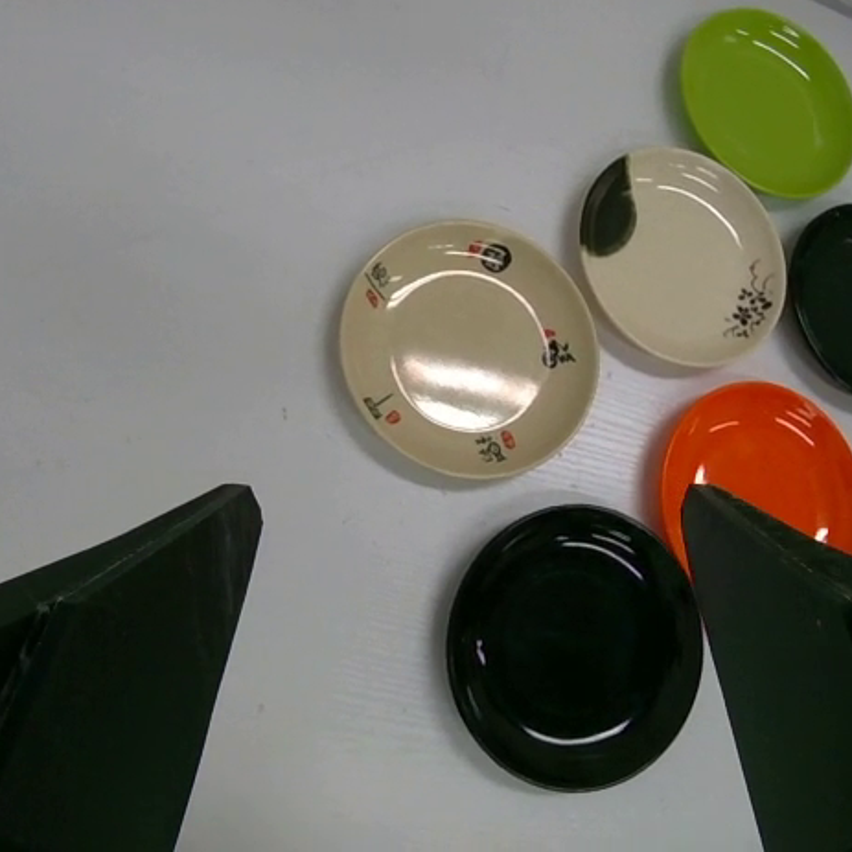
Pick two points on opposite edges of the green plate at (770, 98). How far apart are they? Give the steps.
Actual span ≈ 15.0 cm
Edge pixels: (696, 28), (843, 176)
Apparent span = √((843 − 696)² + (176 − 28)²) = 209 px
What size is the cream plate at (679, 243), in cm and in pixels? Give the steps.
Actual span ≈ 14.9 cm
Edge pixels: (630, 153), (732, 357)
Apparent span = √((732 − 630)² + (357 − 153)²) = 228 px
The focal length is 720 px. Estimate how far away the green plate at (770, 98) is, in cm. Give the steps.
Depth = focal length × actual span ÷ apparent span = 720 × 15.0 ÷ 209 = 51.7 cm
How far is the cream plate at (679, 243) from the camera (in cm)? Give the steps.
Depth = focal length × actual span ÷ apparent span = 720 × 14.9 ÷ 228 = 47.1 cm
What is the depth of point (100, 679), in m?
0.092
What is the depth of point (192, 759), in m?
0.119
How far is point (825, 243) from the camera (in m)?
0.507
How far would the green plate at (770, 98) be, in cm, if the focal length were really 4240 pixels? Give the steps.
Depth = focal length × actual span ÷ apparent span = 4240 × 15.0 ÷ 209 = 304.3 cm
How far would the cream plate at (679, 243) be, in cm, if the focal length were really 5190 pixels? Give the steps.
Depth = focal length × actual span ÷ apparent span = 5190 × 14.9 ÷ 228 = 339.2 cm
